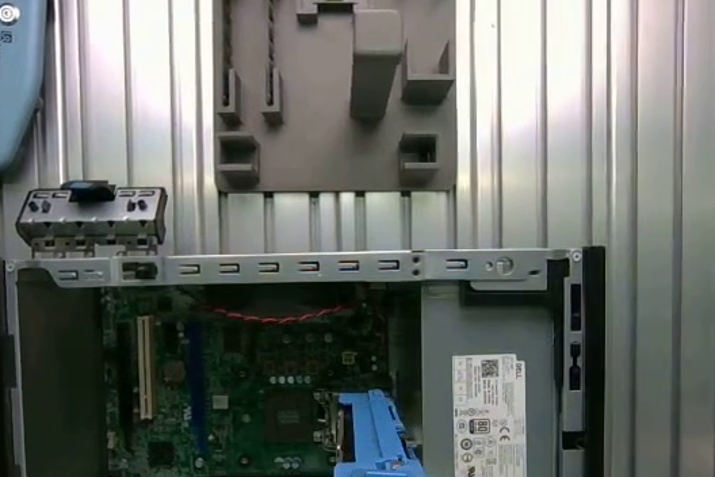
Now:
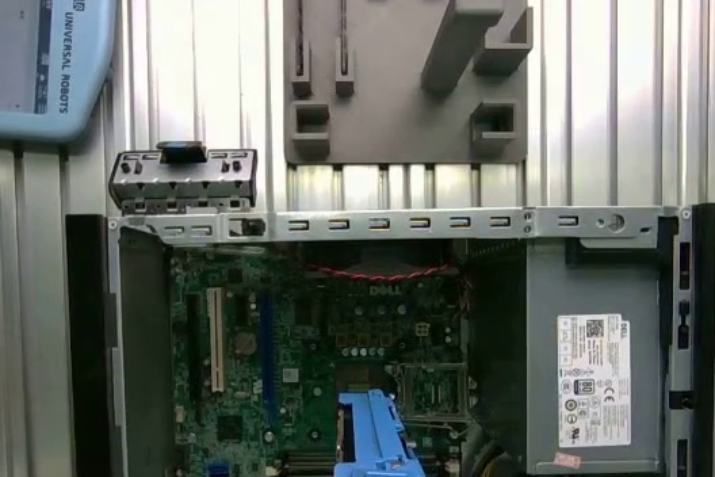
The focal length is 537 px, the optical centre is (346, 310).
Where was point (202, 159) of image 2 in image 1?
[110, 197]
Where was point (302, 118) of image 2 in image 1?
[227, 149]
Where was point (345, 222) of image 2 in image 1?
[236, 266]
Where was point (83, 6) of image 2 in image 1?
[10, 37]
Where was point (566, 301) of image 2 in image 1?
[461, 341]
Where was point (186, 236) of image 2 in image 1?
[80, 280]
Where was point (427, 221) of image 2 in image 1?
[316, 265]
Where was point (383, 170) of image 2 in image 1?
[314, 197]
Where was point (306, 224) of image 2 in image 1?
[197, 267]
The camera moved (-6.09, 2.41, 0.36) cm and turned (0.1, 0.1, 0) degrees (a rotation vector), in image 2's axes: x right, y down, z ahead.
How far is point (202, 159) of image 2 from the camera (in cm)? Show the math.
In image 1: (110, 197)
Lens distortion: small
Without the rotation = (110, 197) rotated by (-0.1, -0.1, 0) degrees = (109, 198)
Shift in x = 109 − 202 = -93 px
Pixels from centre = 109 − 346 = -237 px
Depth = (focal length × move right − pixels from centre × move ahead) / shift = (537 × (-6.09) − (-237) × 0.36) / (-93) = (-3270.33 − (-85.32)) / (-93) = -3185.01 / (-93) = 34.2 cm
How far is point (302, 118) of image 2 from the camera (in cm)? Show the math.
In image 1: (227, 149)
Lens distortion: small
Without the rotation = (227, 149) rotated by (-0.1, -0.1, 0) degrees = (226, 150)
Shift in x = 226 − 302 = -76 px
Pixels from centre = 226 − 346 = -120 px
Depth = (focal length × move right − pixels from centre × move ahead) / shift = (537 × (-6.09) − (-120) × 0.36) / (-76) = (-3270.33 − (-43.2)) / (-76) = -3227.13 / (-76) = 42.5 cm
